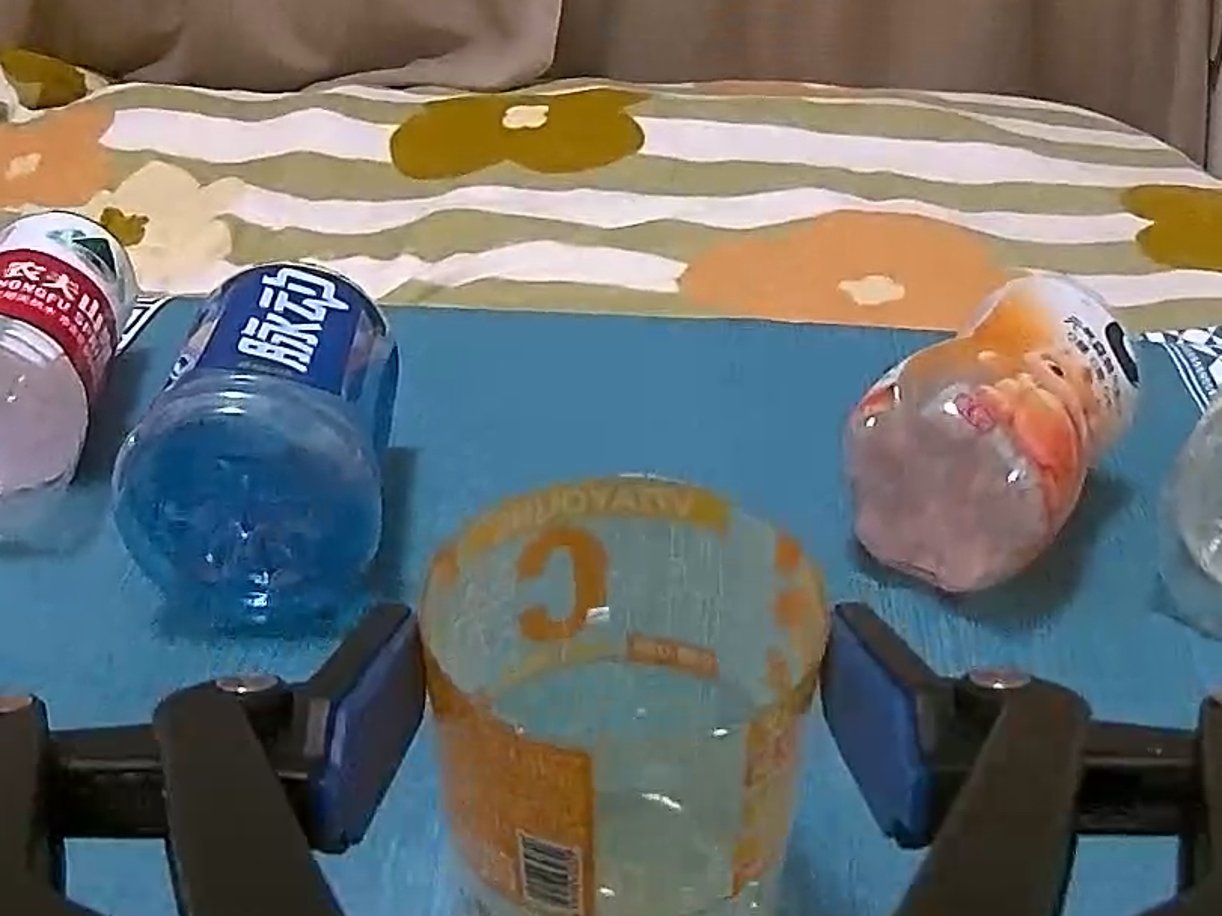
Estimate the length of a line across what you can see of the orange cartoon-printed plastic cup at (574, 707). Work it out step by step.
Physical size ≈ 4.4 cm
Endpoints: (431, 707), (806, 707)
Size in pixels = 806 - 431 = 375 px
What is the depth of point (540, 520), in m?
0.156
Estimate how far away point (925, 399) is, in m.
0.257
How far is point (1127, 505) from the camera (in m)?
0.302
